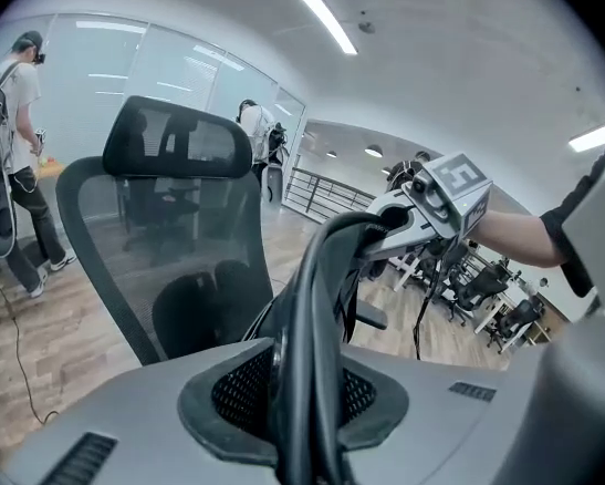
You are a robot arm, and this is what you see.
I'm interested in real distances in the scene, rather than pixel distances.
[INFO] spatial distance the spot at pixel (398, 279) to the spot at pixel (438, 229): 2794 mm
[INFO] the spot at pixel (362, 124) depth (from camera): 2843 mm
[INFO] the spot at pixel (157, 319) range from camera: 247 mm
